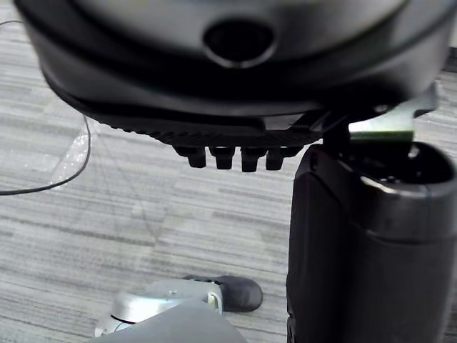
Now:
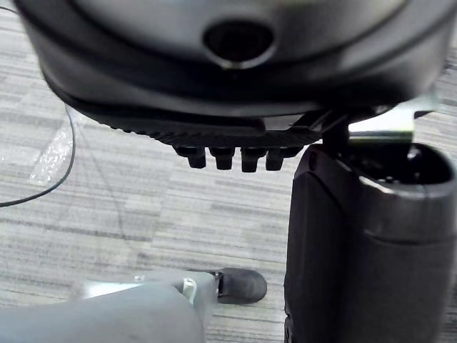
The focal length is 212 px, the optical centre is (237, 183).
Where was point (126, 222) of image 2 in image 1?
[132, 227]
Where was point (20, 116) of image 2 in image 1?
[42, 125]
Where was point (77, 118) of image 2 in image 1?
[92, 128]
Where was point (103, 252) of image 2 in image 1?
[109, 255]
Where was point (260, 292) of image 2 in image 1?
[256, 302]
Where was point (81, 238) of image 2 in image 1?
[91, 240]
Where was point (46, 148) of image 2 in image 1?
[64, 156]
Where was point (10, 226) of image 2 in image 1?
[29, 227]
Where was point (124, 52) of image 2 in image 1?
on the gripper
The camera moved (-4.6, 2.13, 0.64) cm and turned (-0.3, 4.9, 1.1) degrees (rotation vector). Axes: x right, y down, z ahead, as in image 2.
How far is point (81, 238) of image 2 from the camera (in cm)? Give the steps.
Same point in image 1: (91, 240)
Lens distortion: small
Without the rotation = (91, 240) rotated by (0.3, -4.9, -1.1) degrees = (64, 246)
Disparity in x = 64 - 81 = -17 px
Pixels from centre = 64 - 237 = -173 px
Depth = (focal length * move right - pixels from centre * move ahead) / disparity = (212 * (-4.6) - (-173) * 0.64) / (-17) = (-975.2 - (-110.72)) / (-17) = -864.48 / (-17) = 50.9 cm
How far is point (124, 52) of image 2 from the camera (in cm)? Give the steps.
Same point in image 1: it moves with the camera, so can't triangulate
Depth by eye: about 7.0 cm
